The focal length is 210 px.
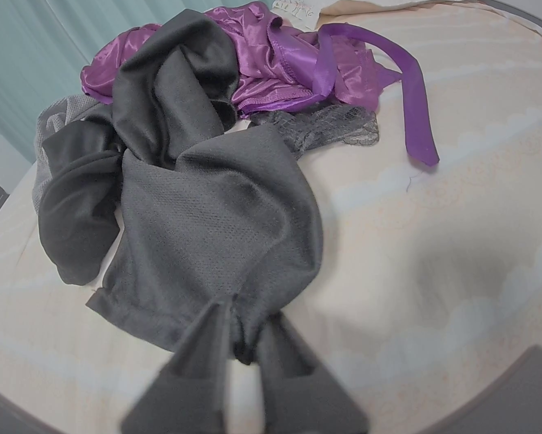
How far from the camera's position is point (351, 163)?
0.119 metres

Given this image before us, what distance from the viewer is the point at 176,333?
90 mm

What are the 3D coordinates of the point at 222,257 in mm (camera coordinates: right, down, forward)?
(-22, 19, 97)

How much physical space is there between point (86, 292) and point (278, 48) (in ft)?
0.794

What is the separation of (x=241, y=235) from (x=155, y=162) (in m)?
0.093

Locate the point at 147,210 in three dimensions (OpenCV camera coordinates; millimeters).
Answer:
(-72, -2, 110)

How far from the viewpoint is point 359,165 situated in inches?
4.57

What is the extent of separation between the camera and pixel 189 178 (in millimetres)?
108

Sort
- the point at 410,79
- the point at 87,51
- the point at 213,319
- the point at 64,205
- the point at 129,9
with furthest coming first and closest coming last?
the point at 87,51, the point at 129,9, the point at 410,79, the point at 64,205, the point at 213,319

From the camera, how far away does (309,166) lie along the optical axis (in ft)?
0.413

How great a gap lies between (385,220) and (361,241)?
1.6 centimetres

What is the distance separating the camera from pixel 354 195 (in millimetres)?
107

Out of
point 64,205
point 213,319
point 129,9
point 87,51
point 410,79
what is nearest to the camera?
point 213,319

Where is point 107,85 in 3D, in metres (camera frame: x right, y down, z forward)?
(-0.196, -0.156, 0.177)

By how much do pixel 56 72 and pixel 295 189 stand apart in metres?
2.001

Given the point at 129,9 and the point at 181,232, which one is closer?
the point at 181,232

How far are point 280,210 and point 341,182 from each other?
0.135ft

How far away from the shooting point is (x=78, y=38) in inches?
27.74

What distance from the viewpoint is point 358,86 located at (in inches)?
5.37

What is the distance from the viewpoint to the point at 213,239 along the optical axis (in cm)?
9.9

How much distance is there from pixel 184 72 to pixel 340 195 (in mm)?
156

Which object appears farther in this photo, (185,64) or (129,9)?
(129,9)
